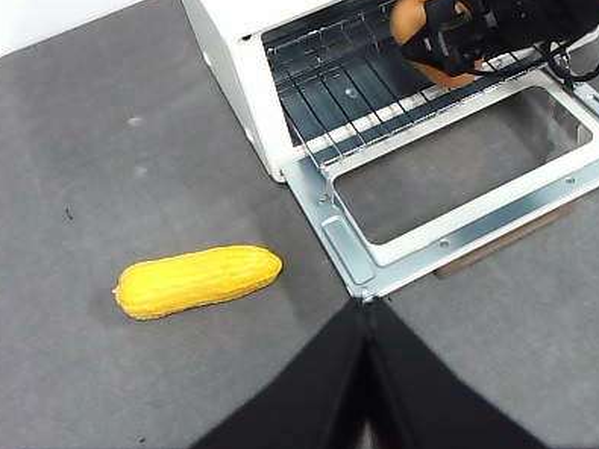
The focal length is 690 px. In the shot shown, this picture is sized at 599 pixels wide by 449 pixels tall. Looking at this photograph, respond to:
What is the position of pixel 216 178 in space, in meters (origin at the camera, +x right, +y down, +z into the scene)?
(-0.081, -0.046, 0.682)

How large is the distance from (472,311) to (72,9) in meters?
0.594

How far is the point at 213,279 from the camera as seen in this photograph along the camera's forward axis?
1.893 ft

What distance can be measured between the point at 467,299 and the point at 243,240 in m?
0.208

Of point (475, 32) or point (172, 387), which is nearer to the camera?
point (475, 32)

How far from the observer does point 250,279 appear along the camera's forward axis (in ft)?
1.910

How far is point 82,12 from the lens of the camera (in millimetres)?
845

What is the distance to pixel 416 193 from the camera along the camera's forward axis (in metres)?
0.629

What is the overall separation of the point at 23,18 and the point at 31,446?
0.494 m

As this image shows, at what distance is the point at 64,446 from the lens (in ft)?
1.831

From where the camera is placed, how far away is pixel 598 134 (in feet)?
1.959

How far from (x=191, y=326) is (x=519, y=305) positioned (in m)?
0.271

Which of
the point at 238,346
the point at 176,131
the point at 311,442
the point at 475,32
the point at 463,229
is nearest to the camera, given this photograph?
the point at 311,442

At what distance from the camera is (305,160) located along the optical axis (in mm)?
623

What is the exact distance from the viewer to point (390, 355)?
0.103 metres

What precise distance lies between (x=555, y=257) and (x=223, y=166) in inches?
12.83

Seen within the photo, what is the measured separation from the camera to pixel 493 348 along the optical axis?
534mm

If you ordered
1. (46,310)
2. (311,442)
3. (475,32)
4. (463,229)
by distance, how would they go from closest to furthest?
(311,442)
(475,32)
(463,229)
(46,310)

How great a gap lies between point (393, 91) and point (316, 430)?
23.68 inches

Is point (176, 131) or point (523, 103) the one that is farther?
point (176, 131)

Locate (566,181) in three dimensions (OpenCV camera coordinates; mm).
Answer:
(226, -36, 566)

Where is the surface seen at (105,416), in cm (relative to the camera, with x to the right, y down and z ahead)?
(-14.9, 14.8, 56.5)

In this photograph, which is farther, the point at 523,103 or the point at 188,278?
the point at 523,103
